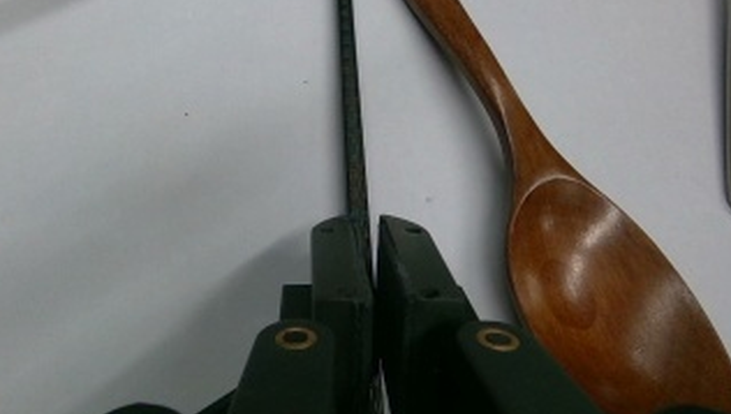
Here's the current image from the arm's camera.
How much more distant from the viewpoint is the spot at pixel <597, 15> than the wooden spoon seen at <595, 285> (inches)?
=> 2.1
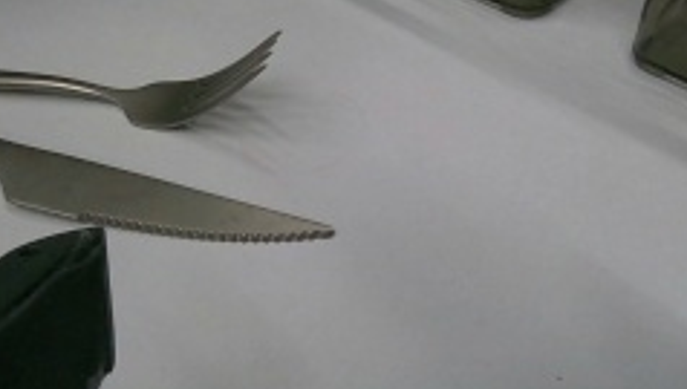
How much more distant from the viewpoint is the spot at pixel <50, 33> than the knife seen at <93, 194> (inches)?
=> 2.6
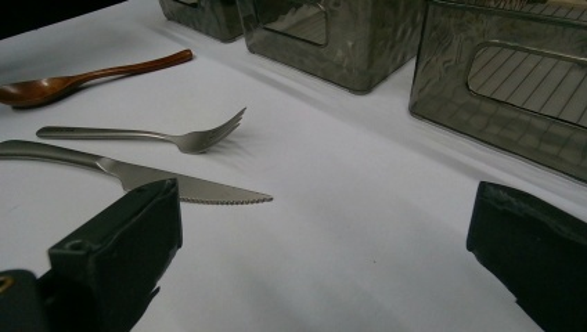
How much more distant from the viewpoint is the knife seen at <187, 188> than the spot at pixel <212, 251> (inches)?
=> 1.2
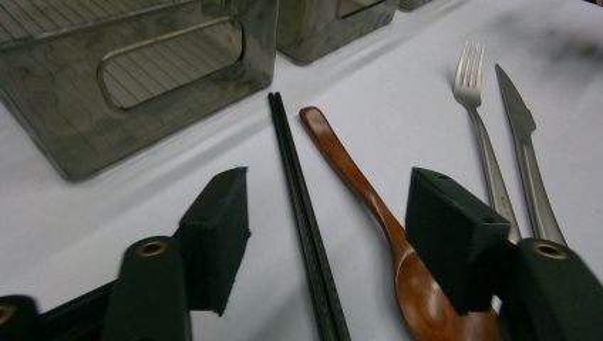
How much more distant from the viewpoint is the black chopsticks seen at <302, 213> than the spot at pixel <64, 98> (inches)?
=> 1.5
